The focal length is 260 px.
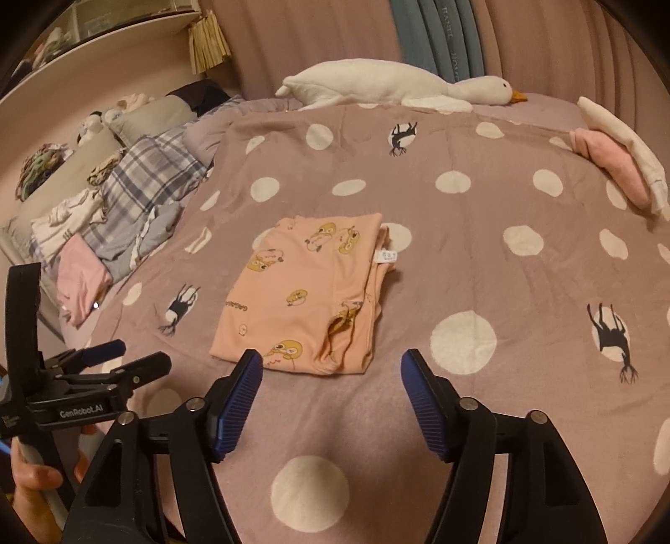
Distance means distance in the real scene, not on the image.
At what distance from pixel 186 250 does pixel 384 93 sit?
2.116 feet

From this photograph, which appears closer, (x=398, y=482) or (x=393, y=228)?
(x=398, y=482)

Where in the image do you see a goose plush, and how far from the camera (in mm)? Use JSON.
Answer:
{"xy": [393, 87], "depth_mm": 543}

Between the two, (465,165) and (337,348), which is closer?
(337,348)

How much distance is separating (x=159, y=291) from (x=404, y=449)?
0.48m

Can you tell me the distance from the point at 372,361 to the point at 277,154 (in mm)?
546

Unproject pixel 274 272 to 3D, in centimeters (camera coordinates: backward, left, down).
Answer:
(-32.0, 7.5, -2.1)

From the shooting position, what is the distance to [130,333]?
1.159 feet

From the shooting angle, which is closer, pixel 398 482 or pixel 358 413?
pixel 398 482

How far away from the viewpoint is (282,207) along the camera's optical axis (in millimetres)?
499

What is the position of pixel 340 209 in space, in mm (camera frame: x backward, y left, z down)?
(-440, -11, -139)

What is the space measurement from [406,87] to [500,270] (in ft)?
2.02

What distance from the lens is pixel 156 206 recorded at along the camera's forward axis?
2.190 feet

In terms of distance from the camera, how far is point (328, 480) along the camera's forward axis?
0.17 metres

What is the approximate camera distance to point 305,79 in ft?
1.80

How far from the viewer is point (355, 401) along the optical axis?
0.21 m

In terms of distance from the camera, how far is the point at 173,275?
43.9cm

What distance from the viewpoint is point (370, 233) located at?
0.28 meters
